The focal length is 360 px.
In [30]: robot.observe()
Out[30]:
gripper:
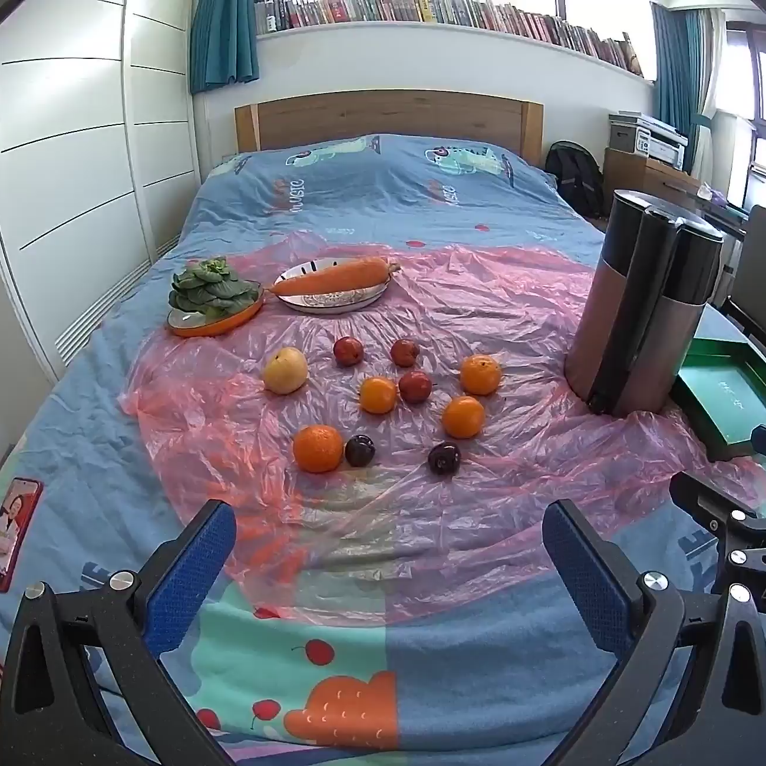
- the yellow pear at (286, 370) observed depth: 374mm
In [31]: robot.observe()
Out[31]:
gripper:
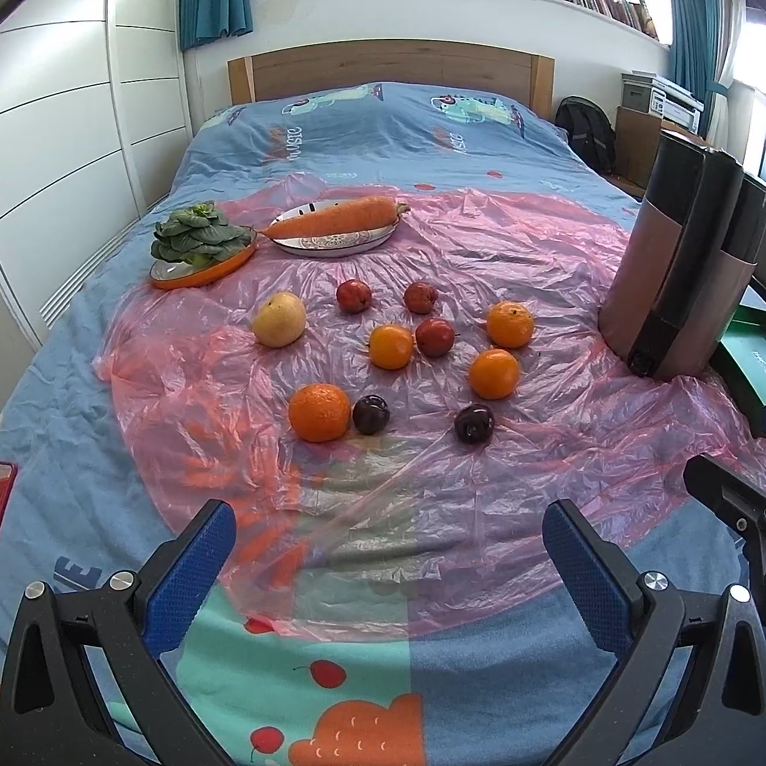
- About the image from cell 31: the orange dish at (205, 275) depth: 407mm
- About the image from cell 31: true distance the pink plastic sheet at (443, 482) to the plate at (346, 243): 355mm
